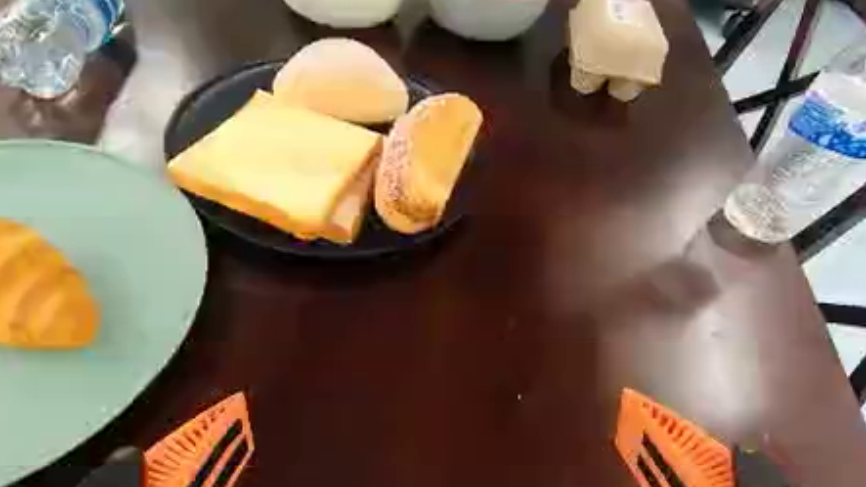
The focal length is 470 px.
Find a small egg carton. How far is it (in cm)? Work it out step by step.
Pixel: (616, 42)
Opposite edges: (567, 36), (667, 54)
Size in the image = sqrt((667 - 567)^2 + (54 - 36)^2) = 102 px
True size ≈ 11.0 cm
Depth = focal length * true size / size in the image = 470 * 11.0 / 102 = 50.7 cm
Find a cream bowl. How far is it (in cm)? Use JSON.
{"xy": [339, 0], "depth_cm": 48.0}
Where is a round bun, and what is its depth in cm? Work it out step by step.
Pixel: (345, 79)
Opposite edges: (287, 63), (407, 97)
Size in the image = sqrt((407 - 287)^2 + (97 - 63)^2) = 125 px
True size ≈ 10.3 cm
Depth = focal length * true size / size in the image = 470 * 10.3 / 125 = 38.7 cm
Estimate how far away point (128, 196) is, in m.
0.322
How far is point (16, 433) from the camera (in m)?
0.227
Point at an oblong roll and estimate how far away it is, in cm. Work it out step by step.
Pixel: (431, 161)
Opposite edges: (384, 142), (460, 177)
Size in the image = sqrt((460 - 384)^2 + (177 - 142)^2) = 84 px
True size ≈ 6.0 cm
Depth = focal length * true size / size in the image = 470 * 6.0 / 84 = 33.6 cm
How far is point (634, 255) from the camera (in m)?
0.384
